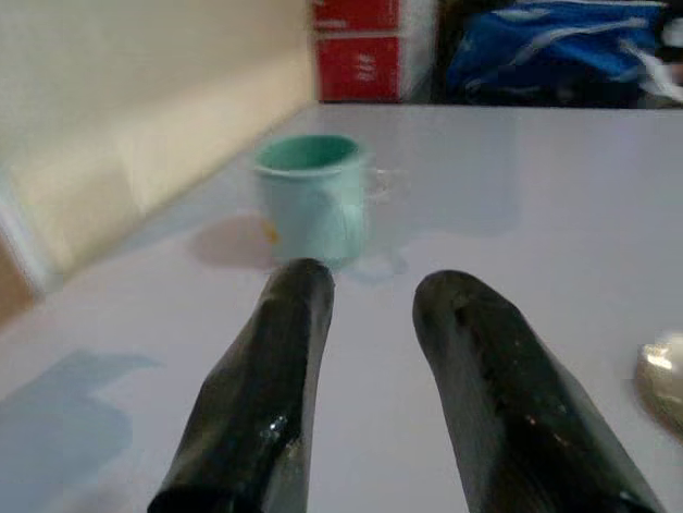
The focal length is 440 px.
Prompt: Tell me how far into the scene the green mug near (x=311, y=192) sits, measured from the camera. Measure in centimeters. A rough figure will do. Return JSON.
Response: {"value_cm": 28}

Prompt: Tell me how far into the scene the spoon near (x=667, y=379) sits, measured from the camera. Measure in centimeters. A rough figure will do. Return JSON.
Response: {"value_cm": 22}

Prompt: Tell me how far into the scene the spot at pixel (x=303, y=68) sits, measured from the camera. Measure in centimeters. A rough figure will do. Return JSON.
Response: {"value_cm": 71}

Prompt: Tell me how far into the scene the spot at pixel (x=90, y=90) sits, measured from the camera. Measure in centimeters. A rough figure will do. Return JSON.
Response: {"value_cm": 34}

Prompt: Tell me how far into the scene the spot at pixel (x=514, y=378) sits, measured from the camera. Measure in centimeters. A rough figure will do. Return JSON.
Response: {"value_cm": 6}

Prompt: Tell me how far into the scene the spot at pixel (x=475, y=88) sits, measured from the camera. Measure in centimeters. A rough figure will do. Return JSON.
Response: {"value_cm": 76}

